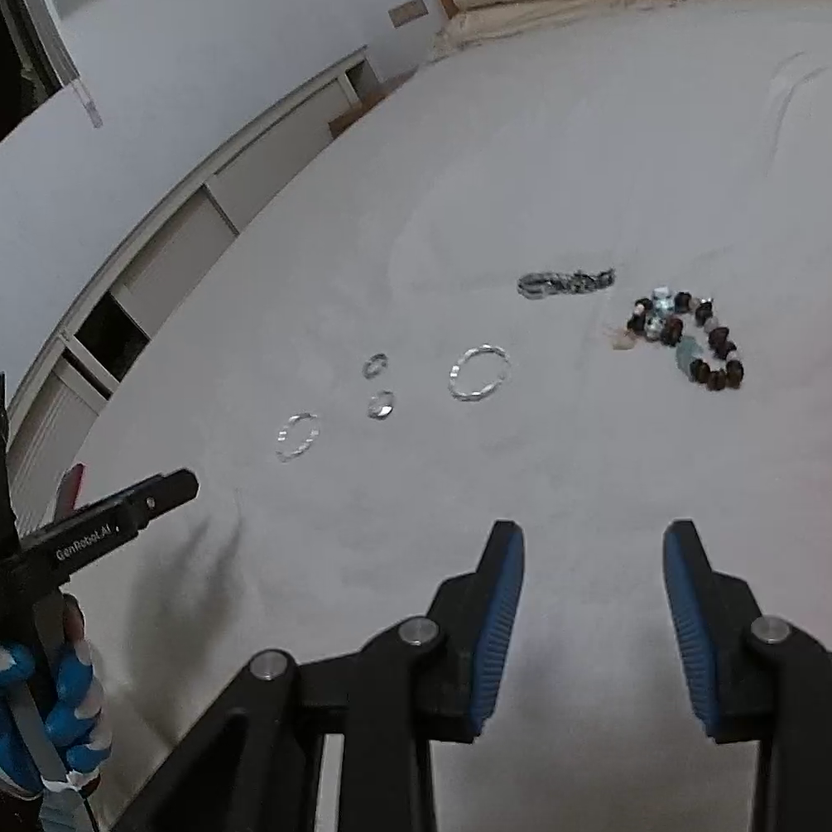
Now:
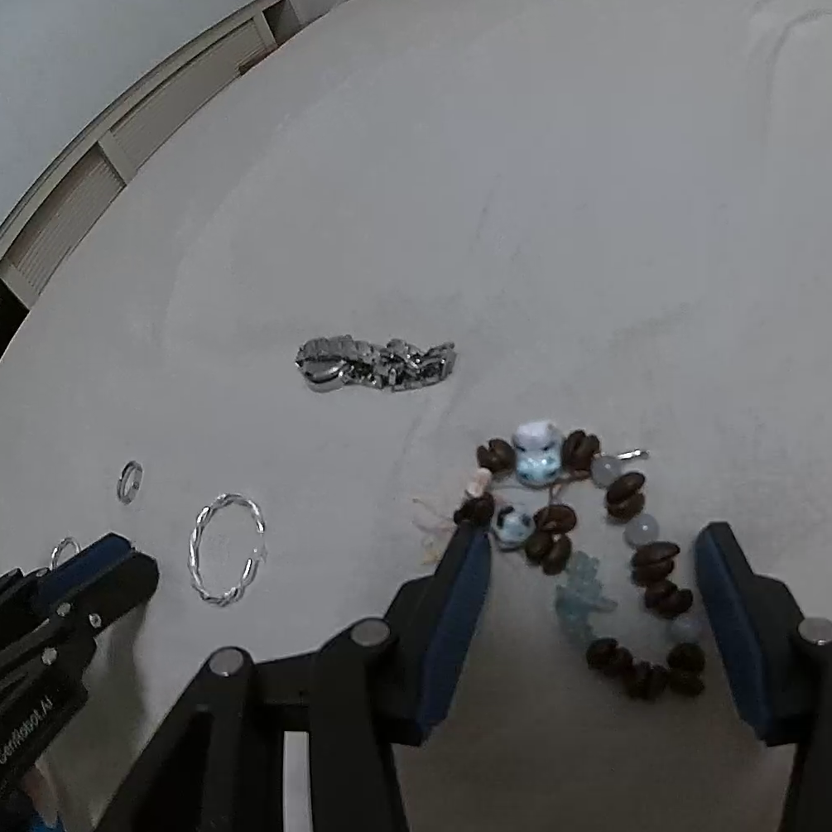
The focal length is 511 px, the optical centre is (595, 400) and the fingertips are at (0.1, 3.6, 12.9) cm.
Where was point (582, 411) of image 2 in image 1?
[682, 287]
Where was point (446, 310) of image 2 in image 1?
[605, 255]
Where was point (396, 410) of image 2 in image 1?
[584, 301]
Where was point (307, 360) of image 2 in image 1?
[526, 284]
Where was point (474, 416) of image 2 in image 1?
[629, 294]
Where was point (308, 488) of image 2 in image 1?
[537, 336]
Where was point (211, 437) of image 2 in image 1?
[456, 329]
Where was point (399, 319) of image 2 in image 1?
[576, 261]
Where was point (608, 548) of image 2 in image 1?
[698, 335]
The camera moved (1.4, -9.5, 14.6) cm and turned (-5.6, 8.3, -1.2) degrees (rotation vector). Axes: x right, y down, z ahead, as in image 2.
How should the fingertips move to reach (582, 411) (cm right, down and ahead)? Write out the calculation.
In image 1: (682, 287)
Lens distortion: small
Corrected for the turn = (682, 287) rotated by (5.6, -8.3, 1.2) degrees = (611, 236)
Shift in y = 236 - 411 = -175 px
Pixels from centre = 236 - 400 = -164 px
Depth = (focal length × move down - pixels from centre × move ahead) / shift = (511 × (-9.5) - (-164) × 14.6) / (-175) = (-4854.5 - (-2394.4)) / (-175) = -2460.1 / (-175) = 14.1 cm
Right of the camera = (x - centre x) × depth / focal length = (582 - 595) × 14.1 / 511 = -0.4 cm
Down from the camera = (y - centre y) × depth / focal length = (411 - 400) × 14.1 / 511 = 0.3 cm
From the fingertips = (right, down, depth) - fingertips = (-0.4, 0.3, 14.1) - (0.1, 3.6, 12.9) = (-0.5, -3.3, 1.2) cm
Between the fingers? no
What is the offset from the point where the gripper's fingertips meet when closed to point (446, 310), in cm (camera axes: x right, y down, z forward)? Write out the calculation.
In image 1: (605, 255)
Lens distortion: small
Corrected for the turn = (605, 255) rotated by (5.6, -8.3, 1.2) degrees = (533, 197)
Shift in y = 197 - 310 = -113 px
Pixels from centre = 197 - 400 = -203 px
Depth = (focal length × move down - pixels from centre × move ahead) / shift = (511 × (-9.5) - (-203) × 14.6) / (-113) = (-4854.5 - (-2963.8)) / (-113) = -1890.7 / (-113) = 16.7 cm
Right of the camera ≈ -5.1 cm
Down from the camera ≈ -3.1 cm
From the fingertips = (right, down, depth) - fingertips = (-5.1, -3.1, 16.7) - (0.1, 3.6, 12.9) = (-5.2, -6.7, 3.8) cm
Between the fingers? no
